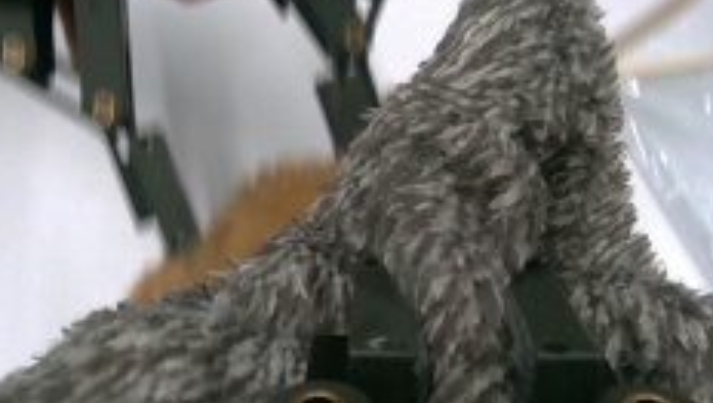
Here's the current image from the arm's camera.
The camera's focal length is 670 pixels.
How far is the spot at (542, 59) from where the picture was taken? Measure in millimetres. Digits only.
96
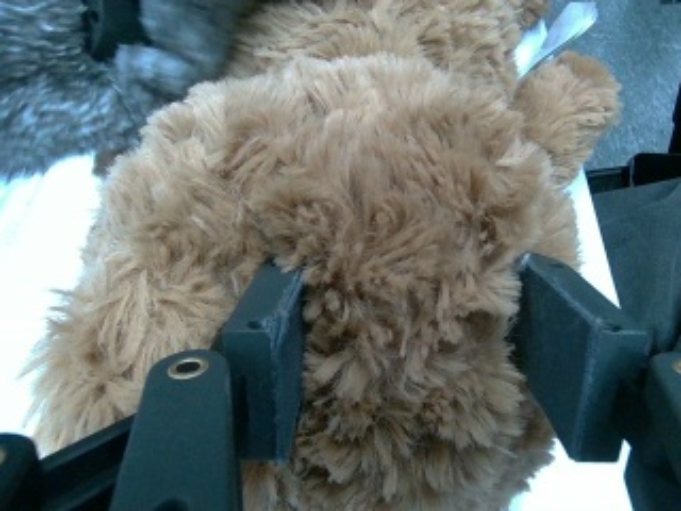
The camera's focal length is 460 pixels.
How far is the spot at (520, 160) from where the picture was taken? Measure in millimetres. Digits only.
89
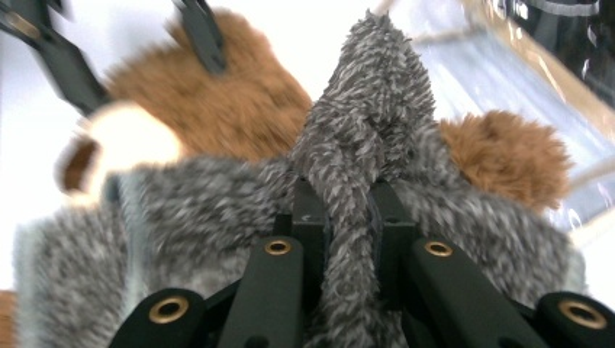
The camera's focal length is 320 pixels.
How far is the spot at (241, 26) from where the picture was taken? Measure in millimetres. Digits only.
155
